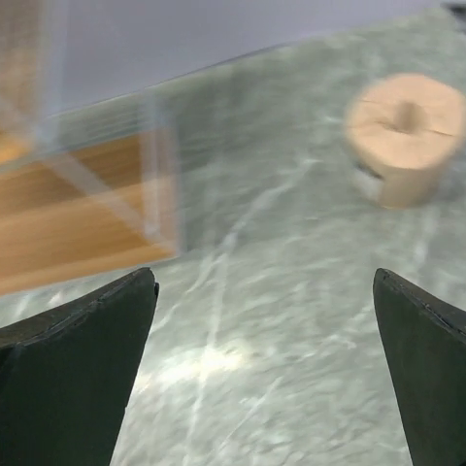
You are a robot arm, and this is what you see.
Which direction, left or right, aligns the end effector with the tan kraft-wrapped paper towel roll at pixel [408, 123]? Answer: right
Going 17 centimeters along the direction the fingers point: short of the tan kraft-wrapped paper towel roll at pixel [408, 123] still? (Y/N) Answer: Y
